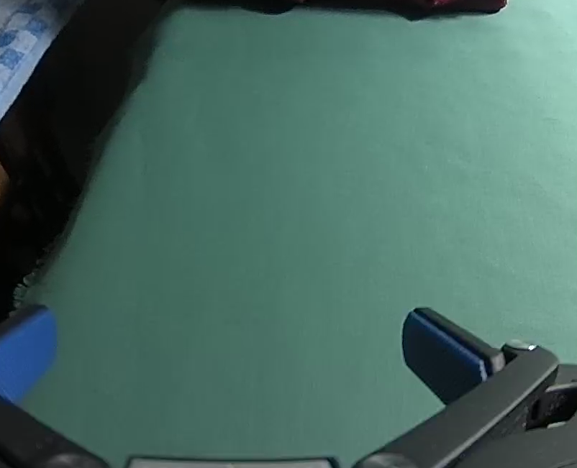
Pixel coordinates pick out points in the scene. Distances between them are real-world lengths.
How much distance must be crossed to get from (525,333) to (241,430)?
0.14 m

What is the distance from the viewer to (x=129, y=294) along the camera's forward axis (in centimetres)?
25.5

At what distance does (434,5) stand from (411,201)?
17.5 cm

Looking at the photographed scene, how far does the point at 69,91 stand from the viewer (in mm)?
715

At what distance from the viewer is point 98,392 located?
8.92 inches

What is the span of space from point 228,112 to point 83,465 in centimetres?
28.1

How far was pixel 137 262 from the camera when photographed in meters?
0.27

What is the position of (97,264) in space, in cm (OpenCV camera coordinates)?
(-9.8, 1.7, 26.4)

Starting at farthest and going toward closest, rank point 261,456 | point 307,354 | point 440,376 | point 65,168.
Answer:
point 65,168
point 307,354
point 261,456
point 440,376

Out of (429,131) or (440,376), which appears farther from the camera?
(429,131)

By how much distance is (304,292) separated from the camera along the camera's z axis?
10.12 inches

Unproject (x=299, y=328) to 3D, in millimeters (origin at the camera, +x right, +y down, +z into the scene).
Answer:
(6, 44, 247)

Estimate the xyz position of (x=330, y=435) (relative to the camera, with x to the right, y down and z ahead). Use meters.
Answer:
(0.019, 0.087, 0.219)

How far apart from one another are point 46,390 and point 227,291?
10.0cm

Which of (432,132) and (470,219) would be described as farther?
(432,132)

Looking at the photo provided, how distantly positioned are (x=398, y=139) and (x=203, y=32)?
0.543ft

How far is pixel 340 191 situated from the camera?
290mm

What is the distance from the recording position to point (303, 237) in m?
0.27

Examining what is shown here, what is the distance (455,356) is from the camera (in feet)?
0.38

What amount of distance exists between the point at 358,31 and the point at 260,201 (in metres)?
0.17

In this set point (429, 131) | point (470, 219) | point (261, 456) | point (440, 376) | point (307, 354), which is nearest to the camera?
point (440, 376)

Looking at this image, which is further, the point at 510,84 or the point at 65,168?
the point at 65,168

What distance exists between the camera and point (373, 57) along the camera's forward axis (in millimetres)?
352
